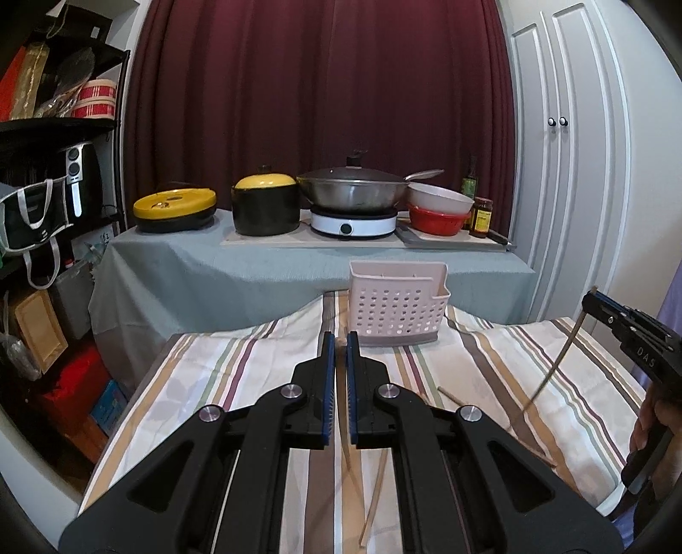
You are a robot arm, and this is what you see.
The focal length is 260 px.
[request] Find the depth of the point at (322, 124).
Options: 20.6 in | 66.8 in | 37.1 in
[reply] 37.1 in
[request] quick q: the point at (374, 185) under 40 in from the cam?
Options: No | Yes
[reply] Yes
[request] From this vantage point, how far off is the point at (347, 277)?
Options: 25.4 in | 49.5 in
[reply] 25.4 in
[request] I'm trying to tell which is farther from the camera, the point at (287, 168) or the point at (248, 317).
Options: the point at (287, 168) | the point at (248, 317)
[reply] the point at (287, 168)
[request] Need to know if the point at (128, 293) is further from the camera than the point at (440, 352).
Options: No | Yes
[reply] Yes
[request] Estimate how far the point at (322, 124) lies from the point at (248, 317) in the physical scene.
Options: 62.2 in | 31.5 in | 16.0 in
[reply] 31.5 in
